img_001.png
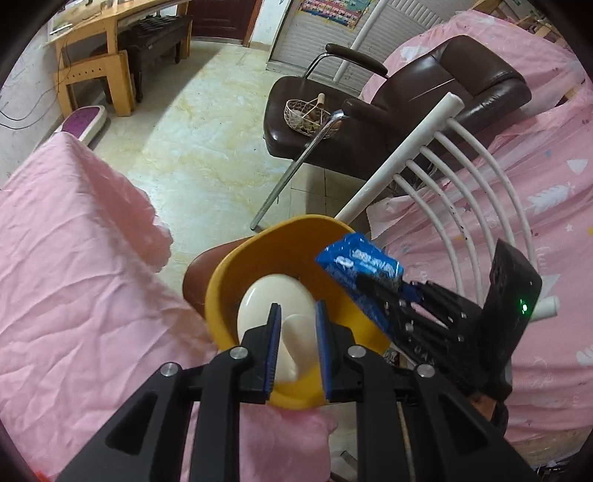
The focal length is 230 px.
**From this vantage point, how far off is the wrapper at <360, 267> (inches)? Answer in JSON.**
{"estimate_in": 8.4}

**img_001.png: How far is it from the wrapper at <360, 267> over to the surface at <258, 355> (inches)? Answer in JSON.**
{"estimate_in": 6.2}

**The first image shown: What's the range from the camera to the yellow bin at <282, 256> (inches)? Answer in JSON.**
{"estimate_in": 12.8}

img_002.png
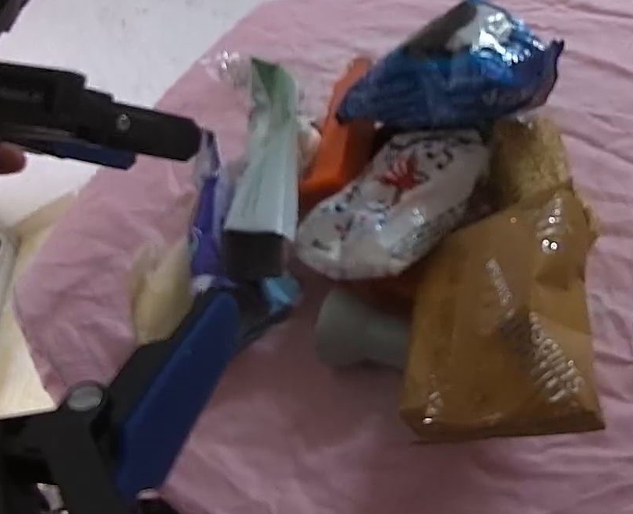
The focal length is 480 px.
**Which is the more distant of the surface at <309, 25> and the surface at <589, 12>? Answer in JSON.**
{"estimate": "surface at <309, 25>"}

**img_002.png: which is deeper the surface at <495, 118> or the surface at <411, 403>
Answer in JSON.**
{"estimate": "surface at <495, 118>"}

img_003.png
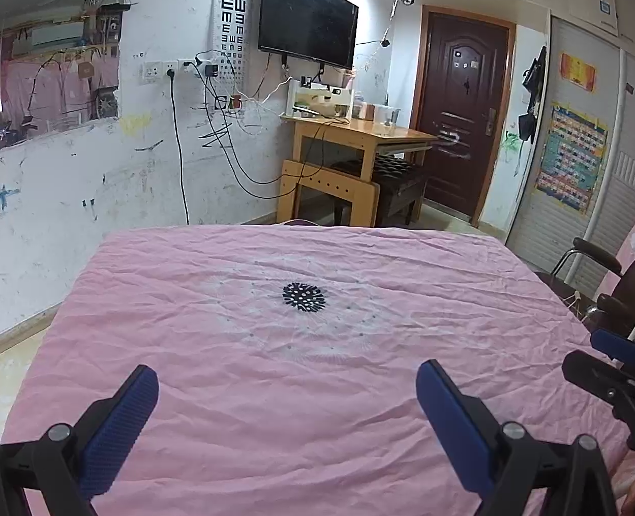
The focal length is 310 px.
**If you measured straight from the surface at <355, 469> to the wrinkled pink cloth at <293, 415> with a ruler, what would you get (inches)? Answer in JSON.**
{"estimate_in": 2.0}

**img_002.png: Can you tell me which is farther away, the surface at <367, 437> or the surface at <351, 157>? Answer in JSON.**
{"estimate": "surface at <351, 157>"}

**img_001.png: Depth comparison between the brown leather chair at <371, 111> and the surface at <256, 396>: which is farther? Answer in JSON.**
{"estimate": "brown leather chair at <371, 111>"}

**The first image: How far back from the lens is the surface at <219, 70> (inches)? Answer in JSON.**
{"estimate_in": 52.2}

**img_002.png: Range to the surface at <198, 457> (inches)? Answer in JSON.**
{"estimate_in": 7.8}

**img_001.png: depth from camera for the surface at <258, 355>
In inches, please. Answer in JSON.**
{"estimate_in": 3.1}

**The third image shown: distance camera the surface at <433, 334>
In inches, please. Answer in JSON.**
{"estimate_in": 9.9}

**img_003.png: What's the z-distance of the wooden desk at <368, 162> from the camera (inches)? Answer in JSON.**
{"estimate_in": 63.8}

